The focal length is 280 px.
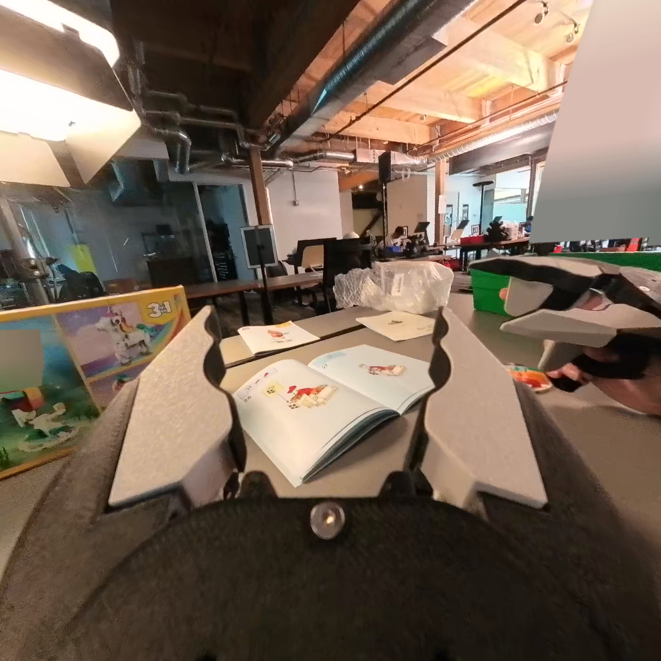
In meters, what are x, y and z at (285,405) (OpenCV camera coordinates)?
(-0.047, 0.078, 0.292)

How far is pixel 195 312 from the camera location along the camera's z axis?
2.788 m

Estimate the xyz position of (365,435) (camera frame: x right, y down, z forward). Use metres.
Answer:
(0.032, 0.098, 0.257)

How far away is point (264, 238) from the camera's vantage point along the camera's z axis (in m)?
2.108

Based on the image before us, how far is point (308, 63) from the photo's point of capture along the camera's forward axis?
307.8cm

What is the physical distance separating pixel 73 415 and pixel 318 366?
269mm

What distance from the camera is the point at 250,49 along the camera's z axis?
11.130ft

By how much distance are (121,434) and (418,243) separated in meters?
3.879

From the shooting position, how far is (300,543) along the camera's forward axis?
0.155 ft

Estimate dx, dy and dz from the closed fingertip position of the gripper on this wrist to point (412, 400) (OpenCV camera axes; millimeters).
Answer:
(86, 89, 141)

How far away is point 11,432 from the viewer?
0.246 metres

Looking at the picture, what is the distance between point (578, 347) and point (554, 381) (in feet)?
0.313

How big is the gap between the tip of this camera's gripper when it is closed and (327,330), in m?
0.441

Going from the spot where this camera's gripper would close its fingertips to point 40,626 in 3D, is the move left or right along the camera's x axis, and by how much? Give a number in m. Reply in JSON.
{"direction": "left", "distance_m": 0.044}

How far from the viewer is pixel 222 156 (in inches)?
183.17

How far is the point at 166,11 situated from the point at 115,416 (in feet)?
15.190

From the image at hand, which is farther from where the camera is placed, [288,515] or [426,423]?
[426,423]

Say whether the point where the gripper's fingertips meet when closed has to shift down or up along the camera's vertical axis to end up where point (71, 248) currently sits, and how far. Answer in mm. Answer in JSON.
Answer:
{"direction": "up", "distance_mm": 1420}

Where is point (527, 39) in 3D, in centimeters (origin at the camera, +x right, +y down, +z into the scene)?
(279.9, -412.8, 393.8)

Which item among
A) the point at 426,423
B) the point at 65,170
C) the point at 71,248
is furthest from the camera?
the point at 71,248

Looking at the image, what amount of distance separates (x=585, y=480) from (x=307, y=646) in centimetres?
6.4

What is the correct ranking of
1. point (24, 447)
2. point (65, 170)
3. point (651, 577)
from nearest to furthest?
point (651, 577) → point (24, 447) → point (65, 170)

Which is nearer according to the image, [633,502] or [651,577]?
[651,577]

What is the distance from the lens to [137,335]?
0.287m

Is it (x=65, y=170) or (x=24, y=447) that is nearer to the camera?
(x=24, y=447)

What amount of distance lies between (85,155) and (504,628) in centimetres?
72.2

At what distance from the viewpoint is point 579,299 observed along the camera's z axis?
0.248 metres
